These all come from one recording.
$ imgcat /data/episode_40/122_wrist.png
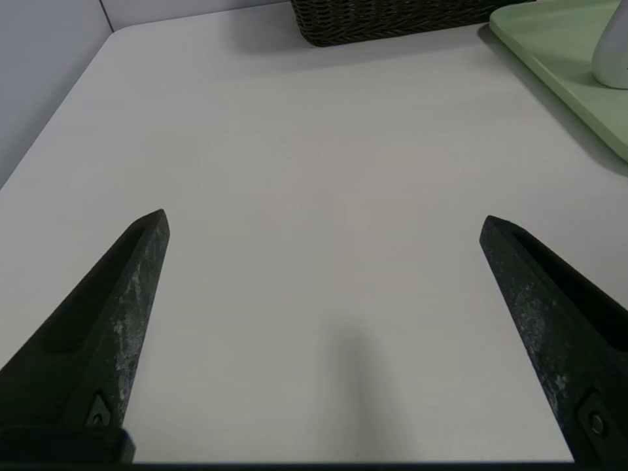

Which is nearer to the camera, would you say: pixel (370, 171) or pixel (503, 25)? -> pixel (370, 171)
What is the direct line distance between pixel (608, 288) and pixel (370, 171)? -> 14.5 cm
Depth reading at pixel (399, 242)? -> 23.6 cm
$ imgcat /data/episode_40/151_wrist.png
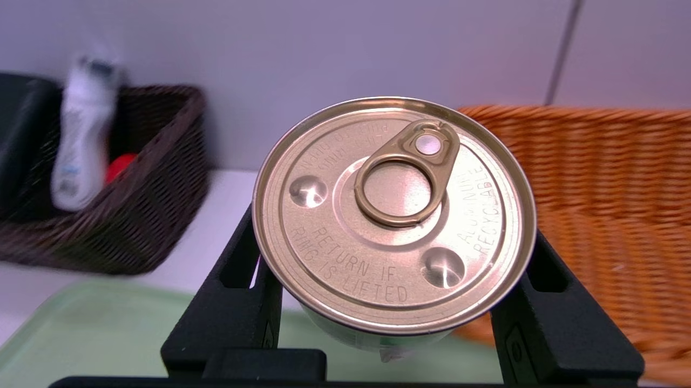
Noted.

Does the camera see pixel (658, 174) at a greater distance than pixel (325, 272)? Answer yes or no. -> yes
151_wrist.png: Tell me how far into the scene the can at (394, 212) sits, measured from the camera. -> 8.4 cm
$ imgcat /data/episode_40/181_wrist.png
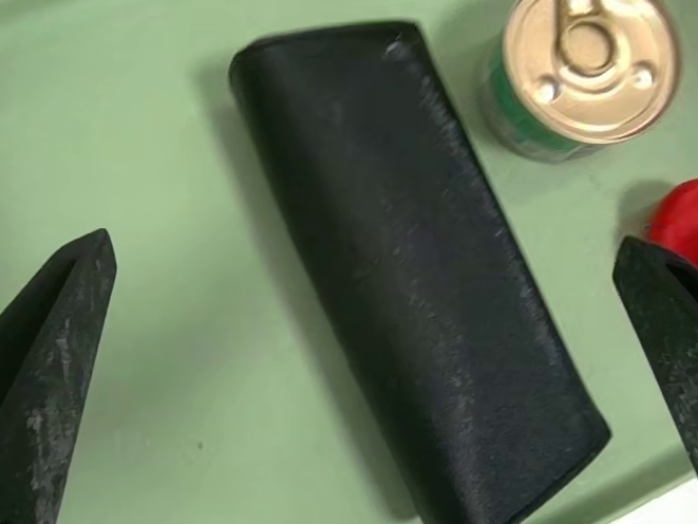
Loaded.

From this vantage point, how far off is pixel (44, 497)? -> 8.6 cm
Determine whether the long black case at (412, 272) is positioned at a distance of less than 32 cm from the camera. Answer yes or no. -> yes
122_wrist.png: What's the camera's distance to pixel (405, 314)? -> 20.3 cm
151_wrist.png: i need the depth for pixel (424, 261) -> 7.9 cm
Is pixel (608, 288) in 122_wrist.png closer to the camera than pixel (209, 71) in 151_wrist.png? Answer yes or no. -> yes
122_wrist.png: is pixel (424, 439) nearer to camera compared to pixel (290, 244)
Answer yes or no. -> yes
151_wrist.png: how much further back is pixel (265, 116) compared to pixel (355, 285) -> 27.9 cm
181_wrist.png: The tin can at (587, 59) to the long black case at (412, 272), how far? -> 10.1 cm
